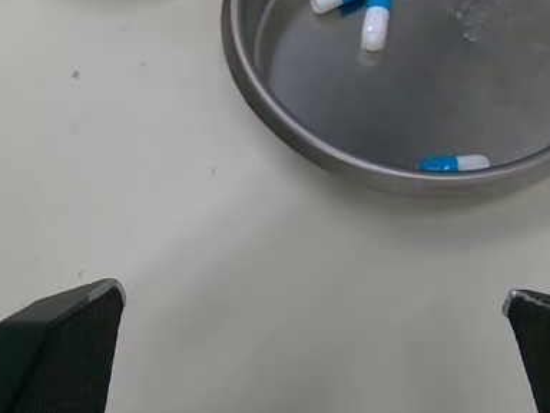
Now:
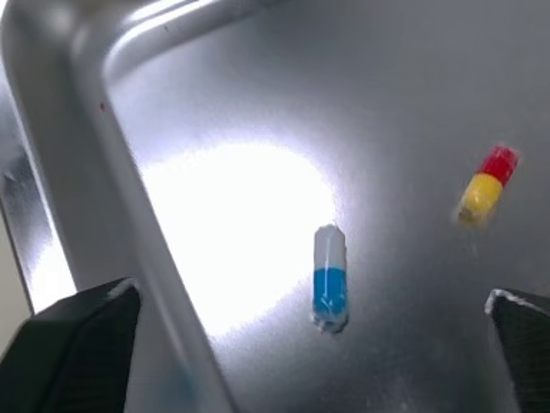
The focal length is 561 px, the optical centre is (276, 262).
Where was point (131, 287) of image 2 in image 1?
on the gripper
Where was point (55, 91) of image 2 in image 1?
out of view
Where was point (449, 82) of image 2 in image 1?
out of view
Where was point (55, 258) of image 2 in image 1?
out of view
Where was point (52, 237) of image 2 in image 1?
out of view
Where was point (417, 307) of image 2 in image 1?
out of view
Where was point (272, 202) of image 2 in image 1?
out of view
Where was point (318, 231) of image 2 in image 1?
out of view
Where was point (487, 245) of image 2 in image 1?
out of view
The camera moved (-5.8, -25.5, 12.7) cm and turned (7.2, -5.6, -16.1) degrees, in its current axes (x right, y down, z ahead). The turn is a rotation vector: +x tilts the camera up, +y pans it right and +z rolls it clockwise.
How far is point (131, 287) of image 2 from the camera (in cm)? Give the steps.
Match in image 1: it moves with the camera, so can't triangulate
Depth by eye ≈ 10.3 cm
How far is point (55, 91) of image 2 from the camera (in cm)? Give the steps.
Match in image 1: out of view, so can't triangulate
Depth by eye ≈ 15.4 cm
